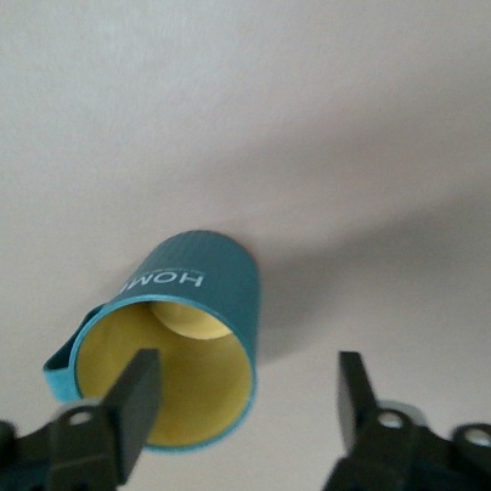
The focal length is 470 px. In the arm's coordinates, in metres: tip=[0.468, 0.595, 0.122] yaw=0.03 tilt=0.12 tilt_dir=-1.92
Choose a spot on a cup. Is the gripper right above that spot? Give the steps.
Cup: at (213, 332)
Spot straight below the gripper: (271, 252)
Gap right in the image ≈ -0.035 m
Gap up in the image ≈ -0.046 m
Image right, in the arm's axes = (cos(yaw), sin(yaw)) = (cos(0.03), sin(0.03)) = (1.000, 0.030)
Image up, in the arm's axes = (-sin(yaw), cos(yaw)) = (-0.030, 1.000)
Move = gap right × image right + gap up × image up = -0.035 × (1.000, 0.030) + (-0.046) × (-0.030, 1.000) = (-0.034, -0.047) m
New position = tip + move = (0.468, 0.595) + (-0.034, -0.047) = (0.434, 0.548) m
Length of the move = √((-0.034)² + (-0.047)²) = 0.058 m
Lined up (within 0.02 m)? 0.058 ≥ 0.02, so no
